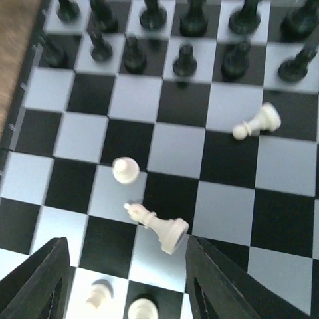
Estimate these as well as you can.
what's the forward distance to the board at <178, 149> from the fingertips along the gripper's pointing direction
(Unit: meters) 0.077 m
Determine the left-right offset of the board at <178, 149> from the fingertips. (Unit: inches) right by 1.2 in
